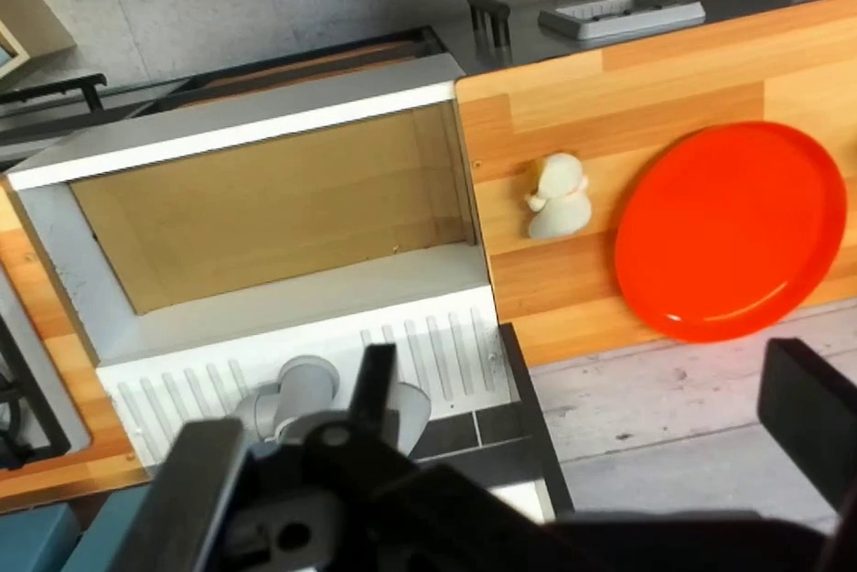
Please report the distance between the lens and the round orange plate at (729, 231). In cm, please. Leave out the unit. 54.6
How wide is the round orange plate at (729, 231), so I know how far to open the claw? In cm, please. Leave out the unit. 19.0
